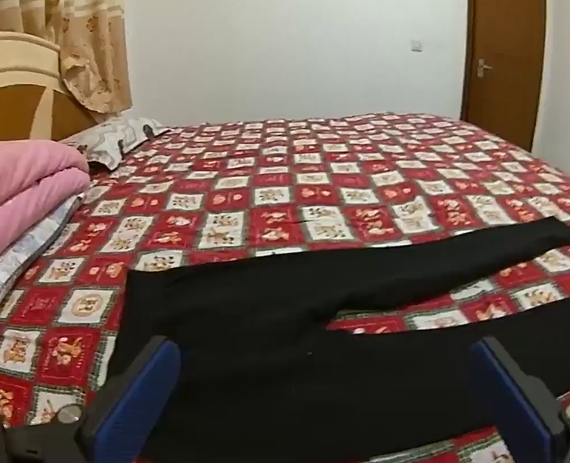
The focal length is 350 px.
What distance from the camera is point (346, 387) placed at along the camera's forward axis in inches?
12.62

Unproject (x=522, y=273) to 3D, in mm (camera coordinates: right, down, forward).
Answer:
(365, 65, 444)

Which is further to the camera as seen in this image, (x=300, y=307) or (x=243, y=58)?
(x=243, y=58)

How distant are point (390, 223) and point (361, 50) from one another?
207.5 centimetres

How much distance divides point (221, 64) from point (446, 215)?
2062mm

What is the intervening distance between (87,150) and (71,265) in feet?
2.047

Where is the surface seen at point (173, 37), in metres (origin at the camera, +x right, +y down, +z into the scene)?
(-0.807, -1.336, 2.055)

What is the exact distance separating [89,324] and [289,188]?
51.4cm

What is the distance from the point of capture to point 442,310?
0.416m

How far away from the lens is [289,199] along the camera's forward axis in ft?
2.417

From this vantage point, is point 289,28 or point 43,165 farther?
point 289,28

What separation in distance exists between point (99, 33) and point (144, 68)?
2.700 feet

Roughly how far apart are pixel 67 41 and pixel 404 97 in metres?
2.273

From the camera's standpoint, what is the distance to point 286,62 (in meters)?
2.223

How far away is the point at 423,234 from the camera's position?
59.7cm

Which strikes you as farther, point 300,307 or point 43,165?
point 43,165

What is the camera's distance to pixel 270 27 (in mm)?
2100

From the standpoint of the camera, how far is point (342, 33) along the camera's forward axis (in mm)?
2157

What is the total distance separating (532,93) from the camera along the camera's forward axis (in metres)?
2.343

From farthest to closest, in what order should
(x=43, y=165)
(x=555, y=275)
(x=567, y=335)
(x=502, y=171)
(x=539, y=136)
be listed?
(x=539, y=136), (x=502, y=171), (x=43, y=165), (x=555, y=275), (x=567, y=335)

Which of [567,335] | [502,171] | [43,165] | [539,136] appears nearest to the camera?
[567,335]

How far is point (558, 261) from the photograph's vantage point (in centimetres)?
45.3

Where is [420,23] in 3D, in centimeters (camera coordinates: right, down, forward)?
(97.6, -158.5, 212.9)
